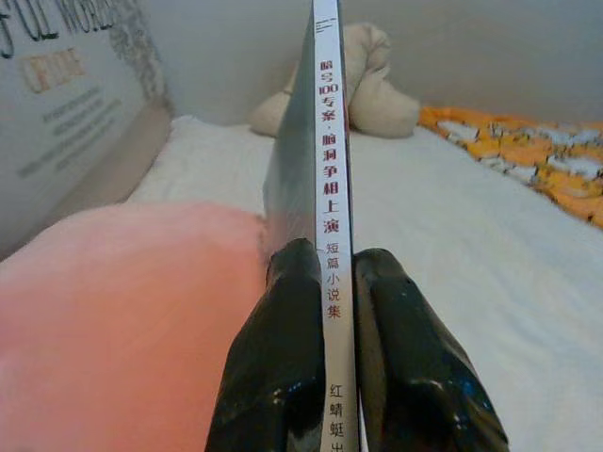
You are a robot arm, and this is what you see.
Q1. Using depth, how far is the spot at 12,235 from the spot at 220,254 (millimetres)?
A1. approx 253 mm

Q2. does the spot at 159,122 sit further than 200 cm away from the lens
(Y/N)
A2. N.

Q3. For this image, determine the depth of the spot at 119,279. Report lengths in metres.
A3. 0.237 m, roughly.

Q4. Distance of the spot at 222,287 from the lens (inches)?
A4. I'd estimate 9.7 in.

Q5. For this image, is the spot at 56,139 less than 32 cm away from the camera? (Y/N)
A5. N.

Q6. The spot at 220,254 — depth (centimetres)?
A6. Depth: 27.5 cm.

